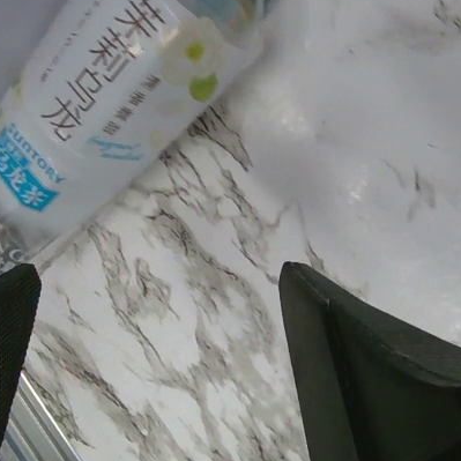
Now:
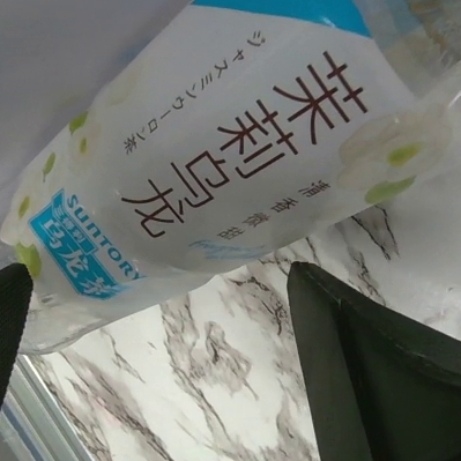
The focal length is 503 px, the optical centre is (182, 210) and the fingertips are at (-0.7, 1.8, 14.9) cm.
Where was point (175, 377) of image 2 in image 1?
[117, 318]
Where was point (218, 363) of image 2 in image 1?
[148, 295]
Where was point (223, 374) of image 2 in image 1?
[152, 304]
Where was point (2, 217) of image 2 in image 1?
out of view
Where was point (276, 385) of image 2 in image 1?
[190, 301]
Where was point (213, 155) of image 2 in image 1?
[89, 69]
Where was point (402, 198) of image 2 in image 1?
[244, 120]
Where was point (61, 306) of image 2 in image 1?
[12, 225]
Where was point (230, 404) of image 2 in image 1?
[160, 332]
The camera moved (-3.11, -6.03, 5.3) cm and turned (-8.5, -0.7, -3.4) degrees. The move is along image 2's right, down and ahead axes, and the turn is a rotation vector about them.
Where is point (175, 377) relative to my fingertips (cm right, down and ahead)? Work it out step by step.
In image 1: (117, 318)
Lens distortion: small
Corrected for the turn = (117, 318) rotated by (8.5, 0.7, 3.4) degrees = (121, 238)
Shift in y = 238 - 377 = -139 px
Pixels from centre = 238 - 210 = 28 px
Depth = (focal length · move down - pixels from centre · move ahead) / shift = (503 · (-6.03) - 28 · 5.3) / (-139) = (-3033.09 - 148.4) / (-139) = -3181.49 / (-139) = 22.9 cm
Right of the camera = (x - centre x) · depth / focal length = (175 - 182) · 22.9 / 503 = -0.3 cm
Down from the camera = (y - centre y) · depth / focal length = (377 - 210) · 22.9 / 503 = 7.6 cm
Offset = (right, down, depth) - fingertips = (-0.3, 7.6, 22.9) - (-0.7, 1.8, 14.9) = (0.4, 5.8, 8.0) cm
Between the fingers? no
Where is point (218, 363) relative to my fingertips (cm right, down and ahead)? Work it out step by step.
In image 1: (148, 295)
Lens distortion: small
Corrected for the turn = (148, 295) rotated by (8.5, 0.7, 3.4) degrees = (152, 218)
Shift in y = 218 - 363 = -145 px
Pixels from centre = 218 - 210 = 8 px
Depth = (focal length · move down - pixels from centre · move ahead) / shift = (503 · (-6.03) - 8 · 5.3) / (-145) = (-3033.09 - 42.4) / (-145) = -3075.49 / (-145) = 21.2 cm
Right of the camera = (x - centre x) · depth / focal length = (218 - 182) · 21.2 / 503 = 1.5 cm
Down from the camera = (y - centre y) · depth / focal length = (363 - 210) · 21.2 / 503 = 6.4 cm
Offset = (right, down, depth) - fingertips = (1.5, 6.4, 21.2) - (-0.7, 1.8, 14.9) = (2.2, 4.6, 6.3) cm
Between the fingers? no
